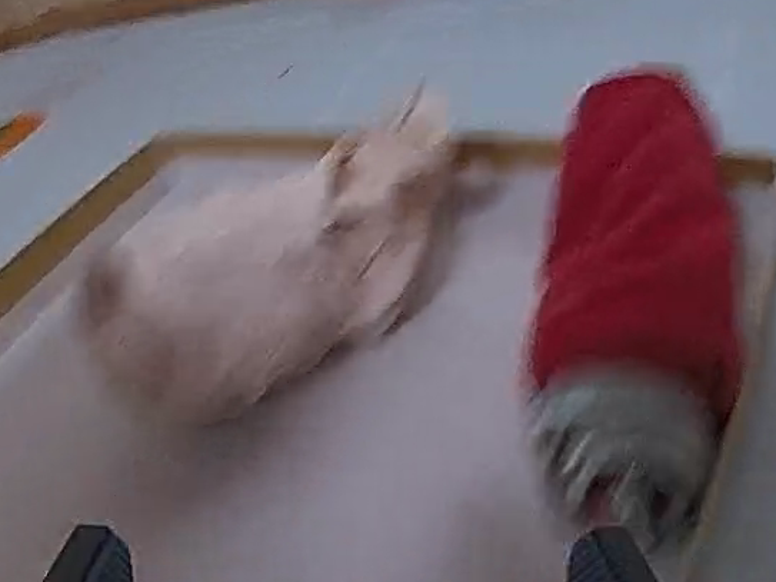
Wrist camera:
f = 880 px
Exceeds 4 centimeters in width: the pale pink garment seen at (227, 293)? Yes.
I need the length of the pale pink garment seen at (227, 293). close to 13.3 centimeters
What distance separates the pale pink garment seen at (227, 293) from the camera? Approximately 26.7 centimeters.
